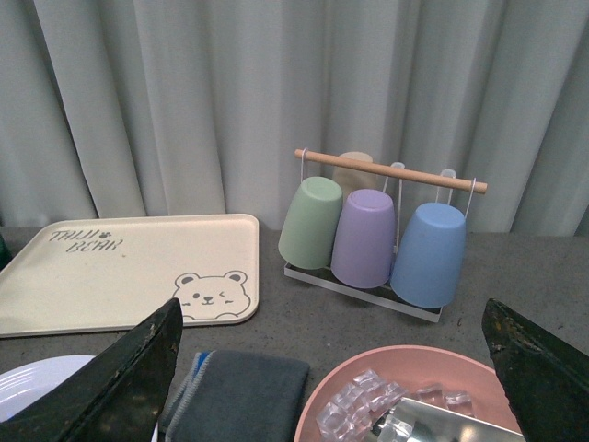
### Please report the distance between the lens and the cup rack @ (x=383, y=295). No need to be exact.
502 mm

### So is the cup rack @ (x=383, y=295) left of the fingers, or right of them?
right

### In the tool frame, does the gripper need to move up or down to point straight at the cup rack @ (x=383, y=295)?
down

